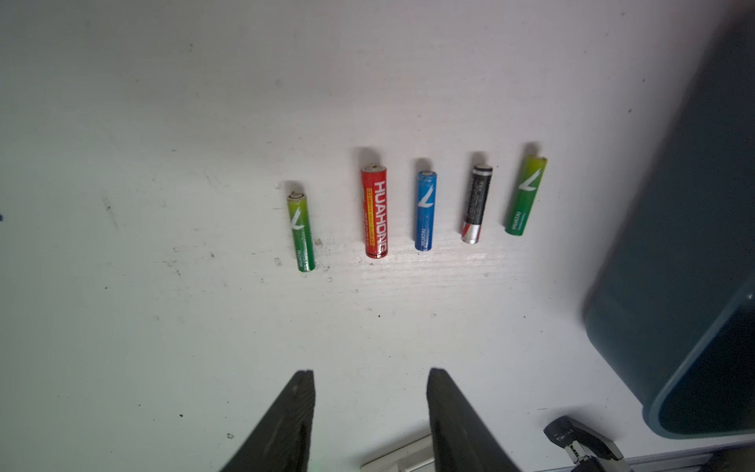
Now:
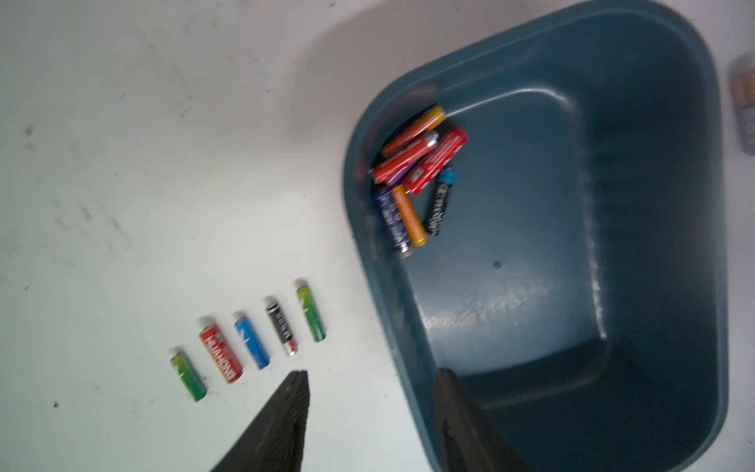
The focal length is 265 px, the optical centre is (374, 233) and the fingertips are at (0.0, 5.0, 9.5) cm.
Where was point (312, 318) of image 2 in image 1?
[526, 202]
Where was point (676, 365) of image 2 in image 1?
out of view
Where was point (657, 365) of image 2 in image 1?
out of view
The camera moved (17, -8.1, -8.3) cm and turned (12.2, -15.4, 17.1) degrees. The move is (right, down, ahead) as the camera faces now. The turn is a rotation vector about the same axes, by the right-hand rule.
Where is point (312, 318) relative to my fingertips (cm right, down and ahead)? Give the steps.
Same point in image 1: (526, 202)
Lens distortion: small
Without the rotation = (526, 202) rotated by (-12.2, 15.4, -17.1) degrees = (623, 194)
Shift in x = 623 - 312 = 311 px
Pixels from centre = 623 - 374 = 249 px
Depth = (focal length · move right - pixels from centre · move ahead) / shift = (265 · 17 - 249 · (-8.3)) / 311 = (4505 - (-2066.7)) / 311 = 6571.7 / 311 = 21.1 cm
Right of the camera ≈ -5.0 cm
Down from the camera ≈ 6.4 cm
From the fingertips = (right, down, depth) - fingertips = (-5.0, 6.4, 21.1) - (0.0, 5.0, 9.5) = (-5.0, 1.4, 11.6) cm
Is that point where the fingertips would close? no
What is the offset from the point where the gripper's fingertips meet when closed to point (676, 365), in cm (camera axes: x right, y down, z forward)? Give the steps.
Same point in image 1: out of view, so can't triangulate
Depth ≈ 15.7 cm
Right of the camera ≈ 18.0 cm
Down from the camera ≈ 7.4 cm
From the fingertips = (right, down, depth) - fingertips = (18.0, 7.4, 15.7) - (0.0, 5.0, 9.5) = (18.0, 2.4, 6.2) cm
Is that point where the fingertips would close? no
